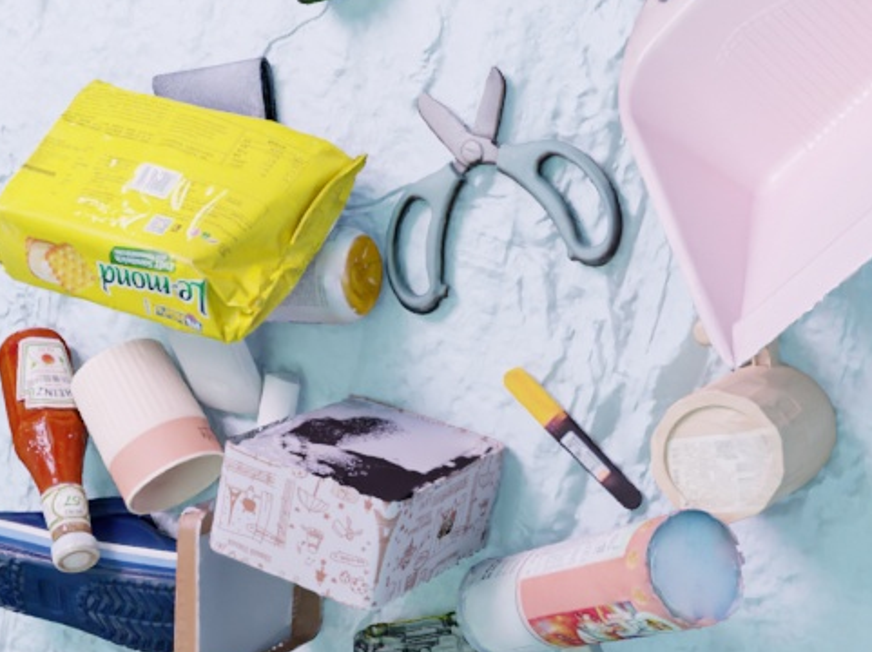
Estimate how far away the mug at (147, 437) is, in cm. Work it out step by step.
Edges: (107, 348), (186, 502)
Actual span across the line of sight ~ 12.9 cm
Span in the image = sqrt((186 - 107)**2 + (502 - 348)**2) = 173 px
Focal length ~ 1660 px
Distance = focal length * actual span / span in the image = 1660 * 12.9 / 173 = 123.8 cm
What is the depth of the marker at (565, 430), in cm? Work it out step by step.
Edges: (507, 371), (641, 505)
Actual span across the line of sight ~ 12.5 cm
Span in the image = sqrt((641 - 507)**2 + (505 - 371)**2) = 190 px
Distance = focal length * actual span / span in the image = 1660 * 12.5 / 190 = 109.2 cm
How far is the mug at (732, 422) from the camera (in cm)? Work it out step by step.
Edges: (662, 492), (825, 391)
Actual span across the line of sight ~ 11.3 cm
Span in the image = sqrt((825 - 662)**2 + (492 - 391)**2) = 192 px
Distance = focal length * actual span / span in the image = 1660 * 11.3 / 192 = 97.7 cm
